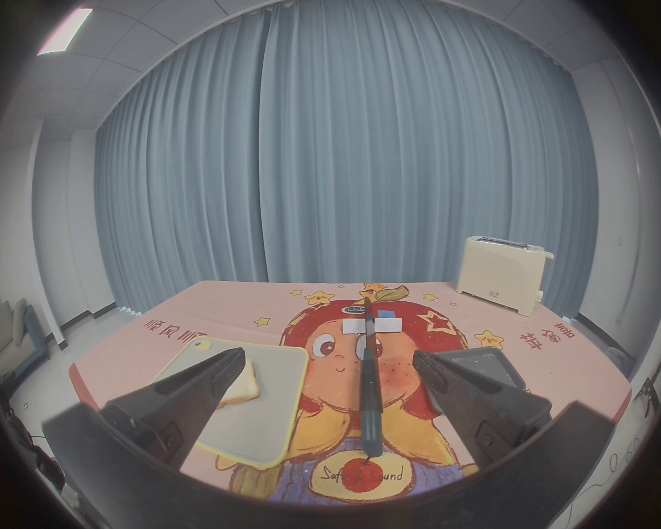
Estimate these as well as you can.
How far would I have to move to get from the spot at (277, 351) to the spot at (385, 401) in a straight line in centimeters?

20 centimetres.

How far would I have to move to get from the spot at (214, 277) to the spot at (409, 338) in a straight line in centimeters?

137 centimetres.

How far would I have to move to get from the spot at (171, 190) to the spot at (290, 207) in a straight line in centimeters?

105 centimetres.

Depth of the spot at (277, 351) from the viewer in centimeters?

29 centimetres.

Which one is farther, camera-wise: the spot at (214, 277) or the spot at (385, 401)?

The spot at (214, 277).

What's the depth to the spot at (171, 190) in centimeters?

106 centimetres.

